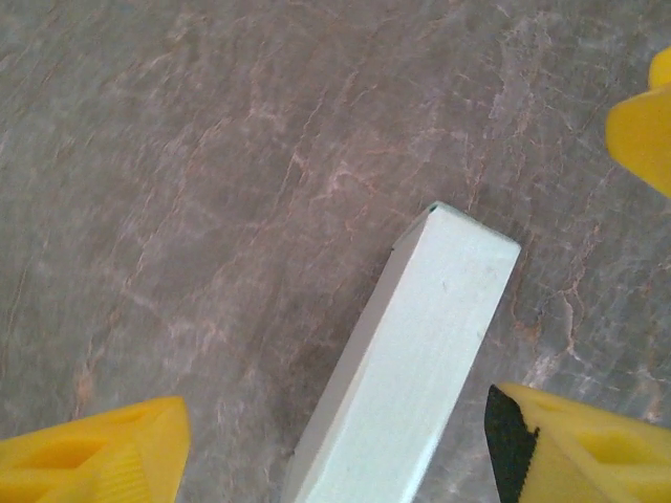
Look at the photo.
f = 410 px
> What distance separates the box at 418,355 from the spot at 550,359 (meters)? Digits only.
0.154
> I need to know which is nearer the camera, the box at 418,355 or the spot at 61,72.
box at 418,355
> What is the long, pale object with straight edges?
A narrow, whitish box
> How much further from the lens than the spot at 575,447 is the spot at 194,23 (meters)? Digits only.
0.228
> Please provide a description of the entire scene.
A long, narrow, whitish box lies on a grey-brown surface with a veined, marble-like pattern. Yellow gripper parts are visible at the lower left and lower right, and more yellow is visible at the upper right edge.
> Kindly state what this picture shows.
The picture shows a long, whitish box on a veined grey-brown surface, with yellow gripper parts at the edges of the view.
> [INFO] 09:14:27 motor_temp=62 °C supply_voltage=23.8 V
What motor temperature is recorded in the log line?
62 °C
